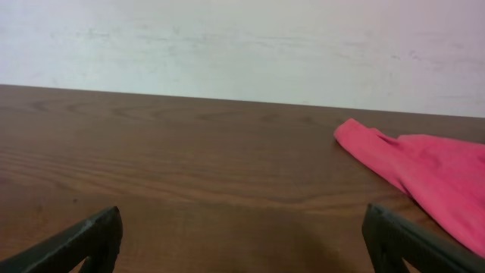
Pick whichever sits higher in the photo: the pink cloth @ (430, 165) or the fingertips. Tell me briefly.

The pink cloth @ (430, 165) is higher in the photo.

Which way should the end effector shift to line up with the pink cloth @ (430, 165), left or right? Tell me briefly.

Easy: right.

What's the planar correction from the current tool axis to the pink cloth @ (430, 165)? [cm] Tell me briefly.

The gripper should go 30 cm right and 13 cm down.

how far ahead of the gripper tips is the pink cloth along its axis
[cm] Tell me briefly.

26 cm from the fingertips.

